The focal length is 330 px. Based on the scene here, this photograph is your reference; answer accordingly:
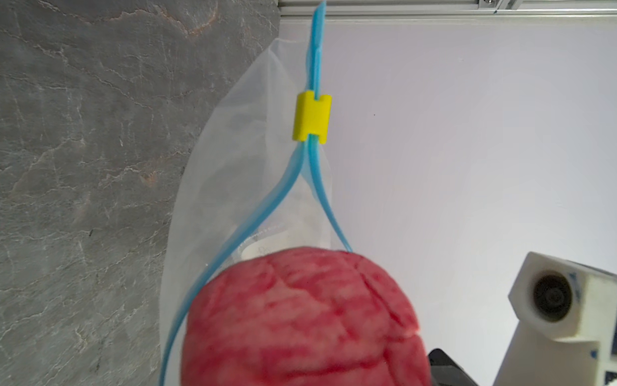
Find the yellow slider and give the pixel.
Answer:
(312, 117)

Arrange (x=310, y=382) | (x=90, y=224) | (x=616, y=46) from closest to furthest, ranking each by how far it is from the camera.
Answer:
(x=310, y=382), (x=90, y=224), (x=616, y=46)

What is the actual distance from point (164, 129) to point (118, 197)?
0.08 metres

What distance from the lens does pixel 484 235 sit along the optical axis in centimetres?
61.2

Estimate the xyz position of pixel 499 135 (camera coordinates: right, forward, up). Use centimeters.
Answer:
(33.7, 60.2, 9.4)

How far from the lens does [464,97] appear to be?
61.3cm

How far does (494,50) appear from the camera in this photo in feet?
1.97

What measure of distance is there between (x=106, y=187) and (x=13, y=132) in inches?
3.14

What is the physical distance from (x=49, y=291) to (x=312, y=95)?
250 millimetres

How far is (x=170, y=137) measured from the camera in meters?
0.35

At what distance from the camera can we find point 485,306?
2.021ft

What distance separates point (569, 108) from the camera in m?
0.58

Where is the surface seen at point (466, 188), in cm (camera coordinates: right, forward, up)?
(28.7, 61.6, 0.7)

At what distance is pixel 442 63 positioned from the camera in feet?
2.03

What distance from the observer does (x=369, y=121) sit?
648mm

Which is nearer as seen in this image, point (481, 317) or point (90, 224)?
point (90, 224)

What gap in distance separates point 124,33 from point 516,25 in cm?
61.6

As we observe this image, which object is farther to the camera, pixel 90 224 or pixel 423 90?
pixel 423 90
